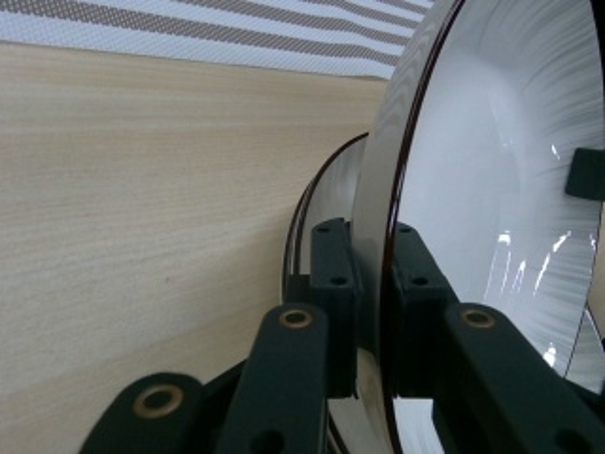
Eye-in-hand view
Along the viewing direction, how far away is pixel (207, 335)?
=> 14.7 cm
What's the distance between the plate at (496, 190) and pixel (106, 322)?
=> 16.3 cm
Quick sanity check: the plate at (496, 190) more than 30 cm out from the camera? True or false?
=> False
